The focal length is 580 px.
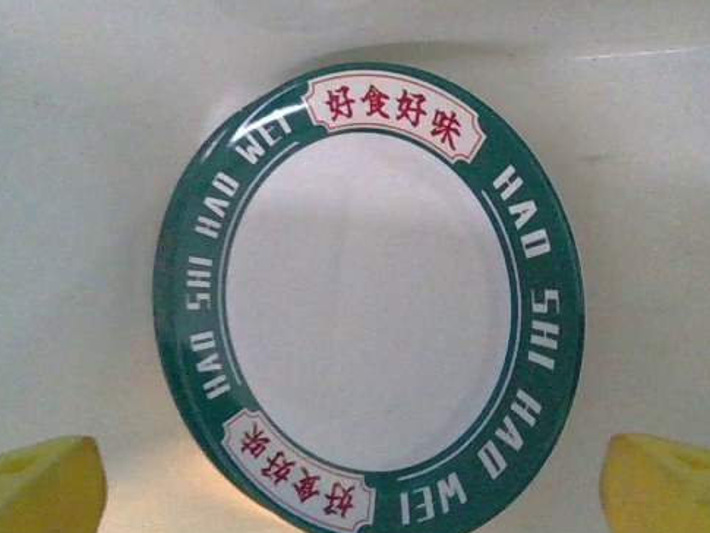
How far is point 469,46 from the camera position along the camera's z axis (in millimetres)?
223

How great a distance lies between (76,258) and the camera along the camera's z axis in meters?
0.242

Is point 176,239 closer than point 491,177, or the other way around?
point 491,177

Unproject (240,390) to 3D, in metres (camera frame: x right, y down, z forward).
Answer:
(-0.052, 0.056, 0.260)

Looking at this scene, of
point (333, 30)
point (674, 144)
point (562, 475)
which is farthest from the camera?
point (333, 30)

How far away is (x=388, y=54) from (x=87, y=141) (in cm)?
13.1

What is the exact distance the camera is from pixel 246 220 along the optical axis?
261 millimetres

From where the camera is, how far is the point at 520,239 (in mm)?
198

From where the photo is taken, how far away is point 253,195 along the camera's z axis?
0.258 metres

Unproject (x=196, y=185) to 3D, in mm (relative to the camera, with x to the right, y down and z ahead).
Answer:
(-74, -38, 266)

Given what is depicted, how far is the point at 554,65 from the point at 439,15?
2.04 inches

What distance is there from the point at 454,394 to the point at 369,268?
59mm

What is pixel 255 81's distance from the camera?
25.4 cm

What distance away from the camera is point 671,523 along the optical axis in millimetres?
77

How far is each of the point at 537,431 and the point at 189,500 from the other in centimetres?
19.9

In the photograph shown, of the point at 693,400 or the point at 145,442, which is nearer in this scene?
the point at 693,400

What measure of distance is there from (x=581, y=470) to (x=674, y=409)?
3.9cm

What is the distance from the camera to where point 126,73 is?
23.3 cm

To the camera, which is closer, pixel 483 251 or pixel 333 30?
pixel 483 251

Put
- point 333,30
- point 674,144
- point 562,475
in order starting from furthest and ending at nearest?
point 333,30
point 562,475
point 674,144

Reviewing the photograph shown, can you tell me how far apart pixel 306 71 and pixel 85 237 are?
0.399ft

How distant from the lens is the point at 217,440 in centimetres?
25.5

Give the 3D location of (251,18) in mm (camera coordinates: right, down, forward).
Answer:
(-44, -106, 240)
